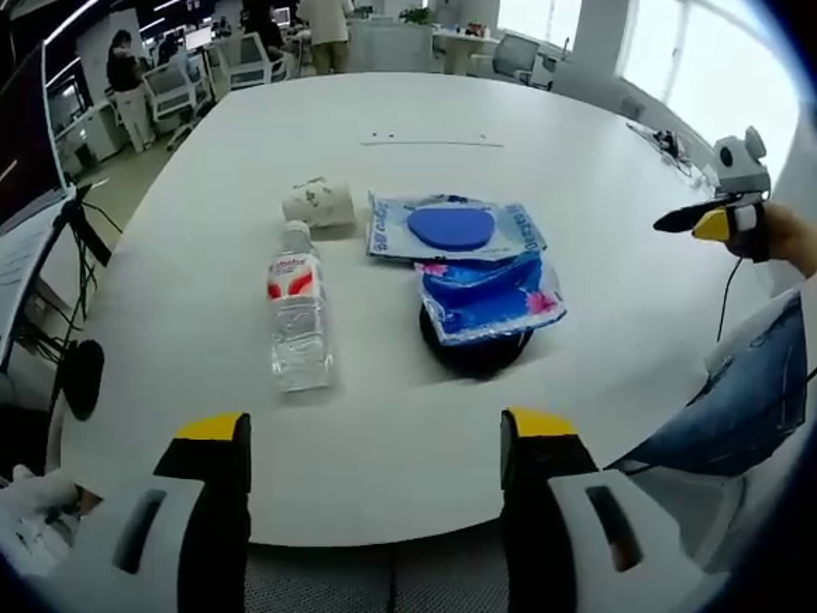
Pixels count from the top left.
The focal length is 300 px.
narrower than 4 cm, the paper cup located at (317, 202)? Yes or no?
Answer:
no
